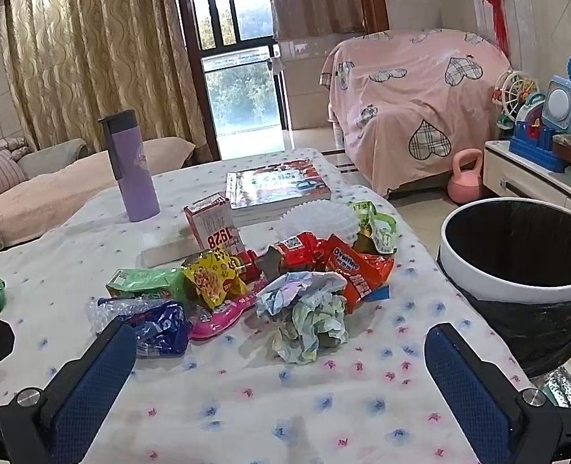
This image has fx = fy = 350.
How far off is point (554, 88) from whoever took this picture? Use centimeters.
93.3

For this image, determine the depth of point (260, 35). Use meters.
3.330

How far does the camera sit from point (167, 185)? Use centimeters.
73.6

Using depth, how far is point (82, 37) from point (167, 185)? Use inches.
83.6

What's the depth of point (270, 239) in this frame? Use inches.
17.6

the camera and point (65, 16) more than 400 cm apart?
No.

